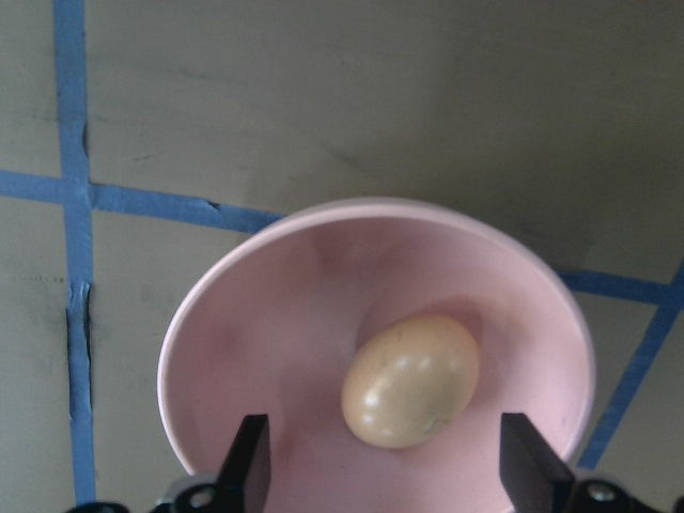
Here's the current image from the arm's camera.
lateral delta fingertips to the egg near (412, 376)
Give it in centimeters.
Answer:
1.1 cm right
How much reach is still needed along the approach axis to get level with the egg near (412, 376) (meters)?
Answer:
0.012 m
